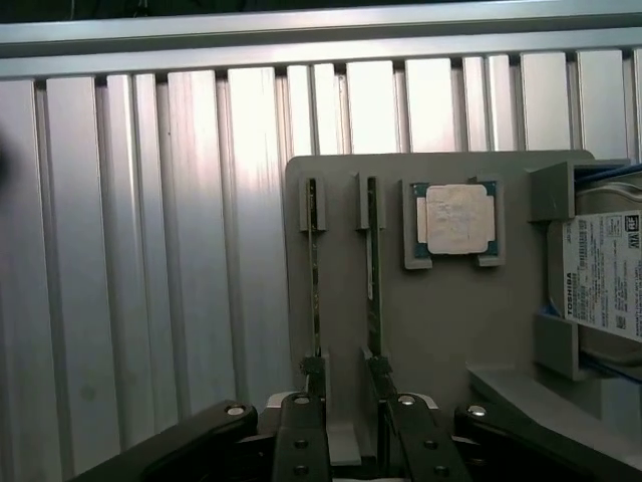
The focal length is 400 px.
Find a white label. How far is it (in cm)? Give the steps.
Pixel: (603, 255)
Opposite edges: (602, 214), (602, 329)
Apparent size = 329 - 214 = 115 px
True size ≈ 6.0 cm
Distance = focal length * true size / apparent size = 400 * 6.0 / 115 = 20.9 cm
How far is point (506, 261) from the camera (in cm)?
25.8
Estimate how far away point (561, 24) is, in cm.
27.0
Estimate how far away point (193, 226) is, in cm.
26.3
